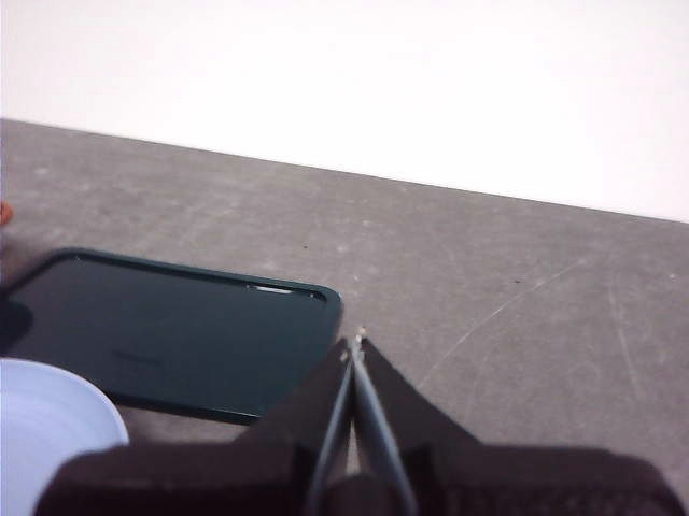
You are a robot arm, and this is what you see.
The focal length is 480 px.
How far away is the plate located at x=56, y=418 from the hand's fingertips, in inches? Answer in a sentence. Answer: The gap from the gripper tips to the plate is around 9.6 in.
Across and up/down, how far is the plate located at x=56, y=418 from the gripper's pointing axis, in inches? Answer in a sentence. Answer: The gripper should go 6.8 in to the left and 4.6 in down.
